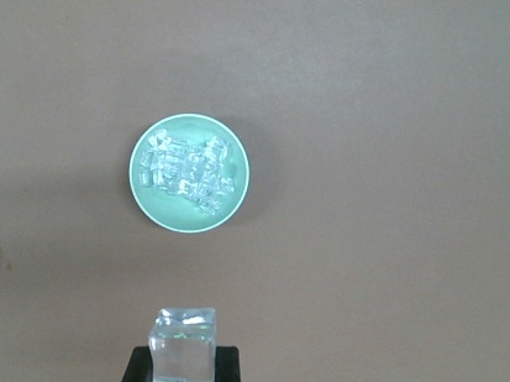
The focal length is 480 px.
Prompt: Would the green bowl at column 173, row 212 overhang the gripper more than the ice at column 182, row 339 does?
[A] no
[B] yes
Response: B

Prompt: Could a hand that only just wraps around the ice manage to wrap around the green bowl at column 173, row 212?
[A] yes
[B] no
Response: B

